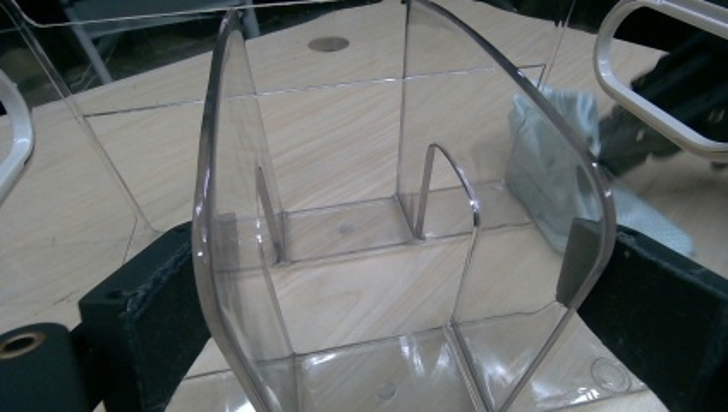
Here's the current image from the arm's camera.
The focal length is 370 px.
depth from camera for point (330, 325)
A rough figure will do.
0.19 meters
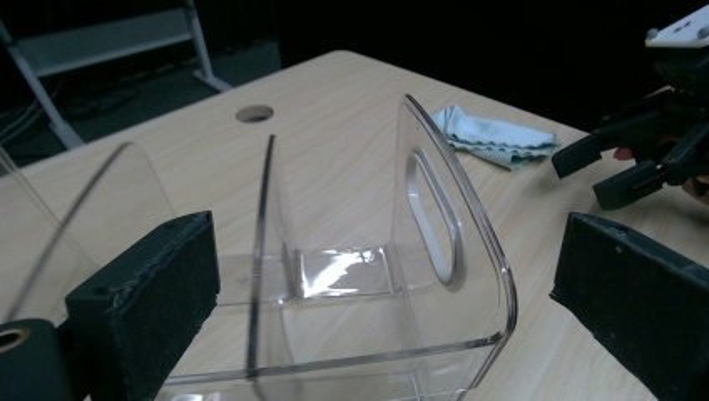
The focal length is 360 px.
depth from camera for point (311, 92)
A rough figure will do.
0.52 meters
